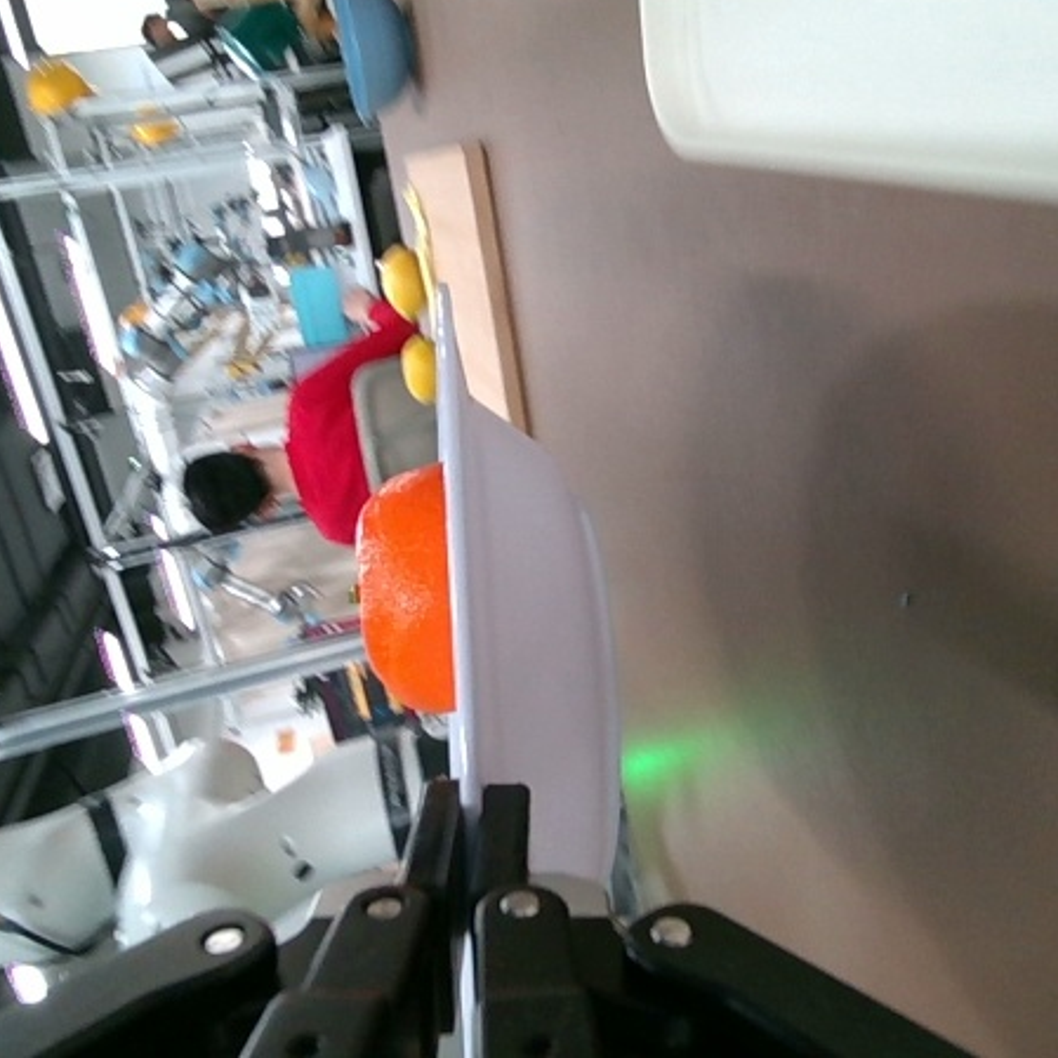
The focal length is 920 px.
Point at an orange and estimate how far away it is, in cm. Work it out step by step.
Pixel: (406, 590)
Edge pixels: (397, 476), (409, 707)
Span in the image = sqrt((409 - 397)**2 + (707 - 476)**2) = 231 px
Real span ~ 5.9 cm
Distance = focal length * real span / span in the image = 920 * 5.9 / 231 = 23.5 cm
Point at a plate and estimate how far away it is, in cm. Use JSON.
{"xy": [529, 611], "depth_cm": 17.4}
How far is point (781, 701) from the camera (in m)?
0.39
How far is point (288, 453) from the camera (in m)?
1.97
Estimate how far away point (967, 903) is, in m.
0.28
